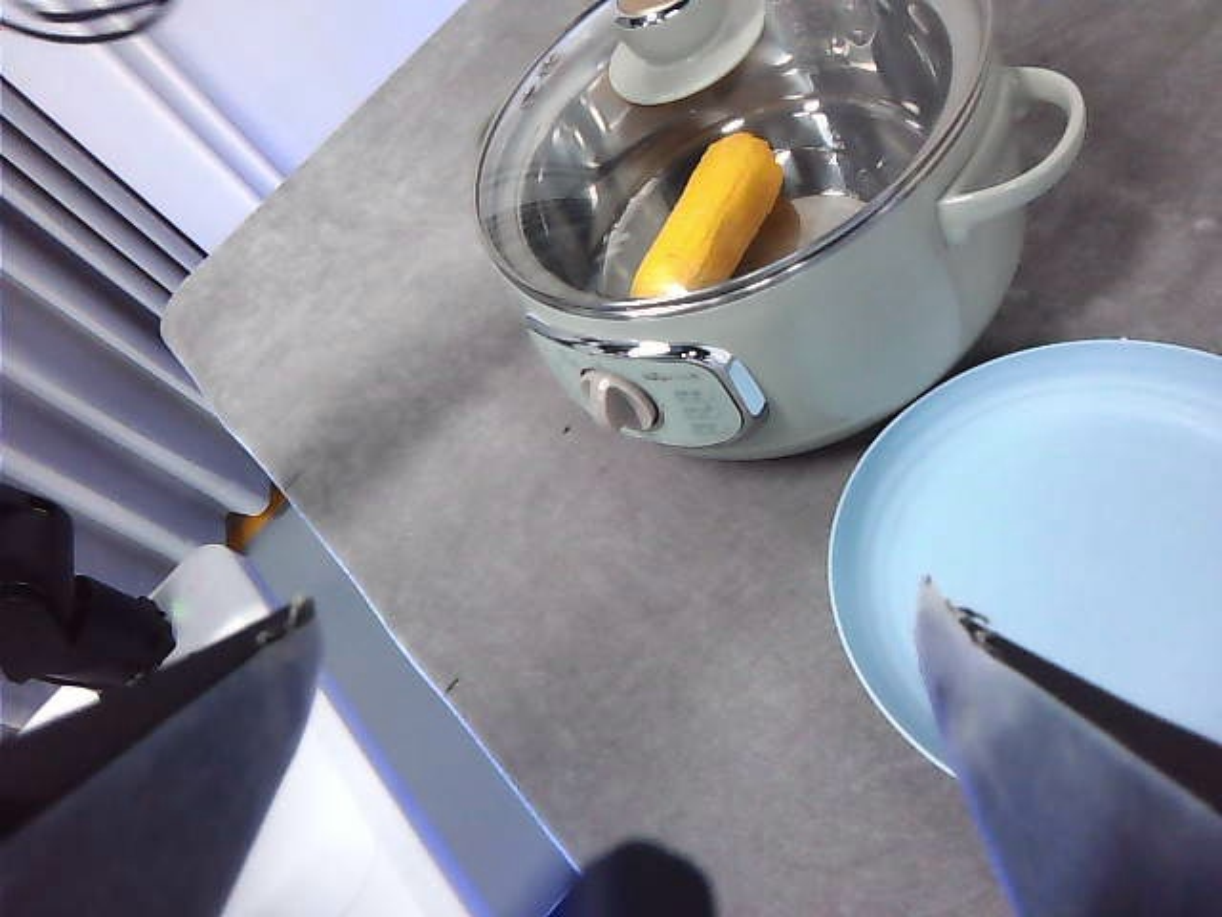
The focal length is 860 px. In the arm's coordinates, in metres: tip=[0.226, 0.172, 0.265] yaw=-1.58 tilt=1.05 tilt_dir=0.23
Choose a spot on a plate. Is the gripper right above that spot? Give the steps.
Plate: at (1070, 535)
Spot straight below the gripper: (867, 900)
Error right in the picture: about 0.104 m
Error up in the picture: about 0.127 m
Picture right, in the arm's axes = (cos(yaw), sin(yaw)) = (cos(-1.58), sin(-1.58)) = (-0.009, -1.000)
Picture up, in the arm's axes = (-sin(yaw), cos(yaw)) = (1.000, -0.009)
Move = error right * picture right + error up * picture up = 0.104 * (-0.009, -1.000) + 0.127 * (1.000, -0.009) = (0.126, -0.105) m
Goal = tip + move = (0.226, 0.172) + (0.126, -0.105) = (0.352, 0.067) m
Length of the move = sqrt(0.126^2 + (-0.105)^2) = 0.164 m
Lined up (within 0.02 m)? 0.164 >= 0.02, so no
